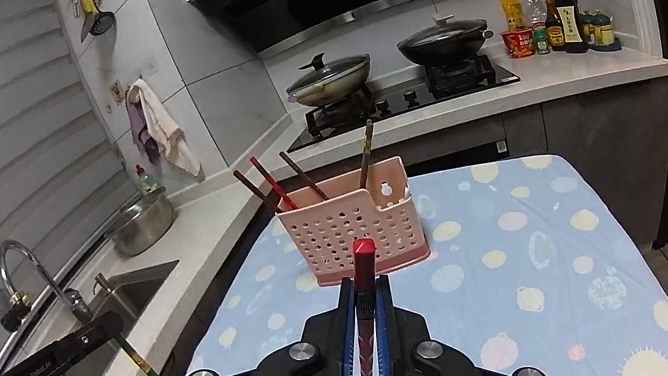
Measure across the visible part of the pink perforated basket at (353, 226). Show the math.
Actual span ≈ 17.7 cm
Opposite edges: (296, 246), (414, 207)
Apparent span = √((414 - 296)² + (246 - 207)²) = 124 px
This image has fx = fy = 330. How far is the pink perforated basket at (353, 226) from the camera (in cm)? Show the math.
Depth = focal length · actual span / apparent span = 330 · 17.7 / 124 = 47.1 cm
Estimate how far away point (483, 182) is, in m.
0.567
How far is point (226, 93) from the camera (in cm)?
101.7
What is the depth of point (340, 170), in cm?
91.7
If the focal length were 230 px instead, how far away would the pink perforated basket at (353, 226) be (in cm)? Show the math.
Depth = focal length · actual span / apparent span = 230 · 17.7 / 124 = 32.8 cm
